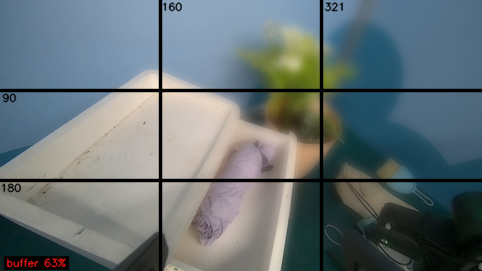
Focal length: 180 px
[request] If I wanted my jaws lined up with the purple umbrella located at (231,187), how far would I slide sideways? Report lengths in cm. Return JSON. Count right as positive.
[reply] {"right_cm": -3.3}
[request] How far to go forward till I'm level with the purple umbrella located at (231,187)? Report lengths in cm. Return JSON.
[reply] {"estimate_cm": 12.8}
